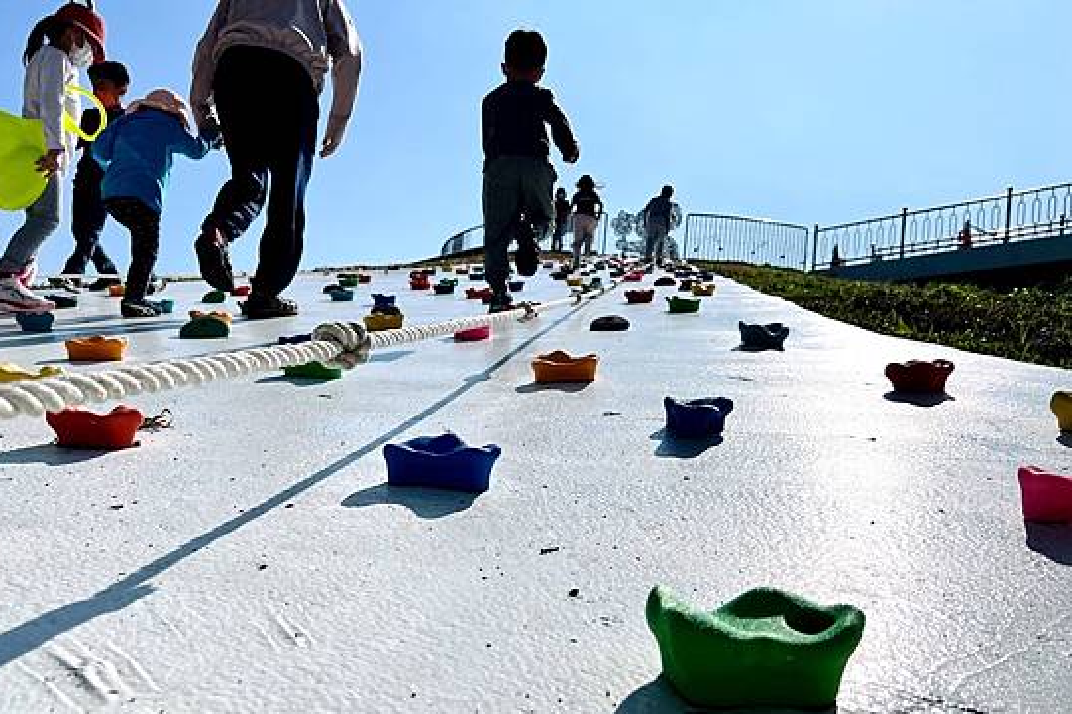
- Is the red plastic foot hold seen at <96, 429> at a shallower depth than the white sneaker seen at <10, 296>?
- yes
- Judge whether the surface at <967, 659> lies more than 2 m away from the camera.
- no
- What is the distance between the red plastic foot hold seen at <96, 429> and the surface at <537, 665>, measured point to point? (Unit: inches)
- 27.9 in
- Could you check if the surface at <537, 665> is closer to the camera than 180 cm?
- yes
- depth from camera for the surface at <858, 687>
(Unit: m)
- 1.282 m
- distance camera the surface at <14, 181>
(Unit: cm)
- 334.0 cm
